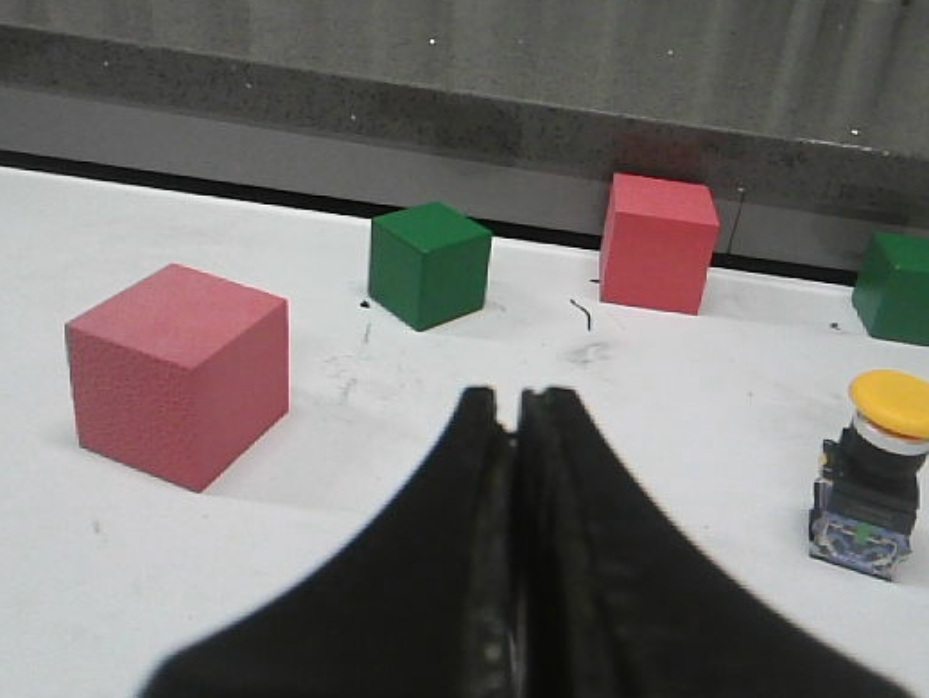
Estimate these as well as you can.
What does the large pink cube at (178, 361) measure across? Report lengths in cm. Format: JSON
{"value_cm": 9}
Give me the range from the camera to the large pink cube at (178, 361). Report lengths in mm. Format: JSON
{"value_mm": 321}
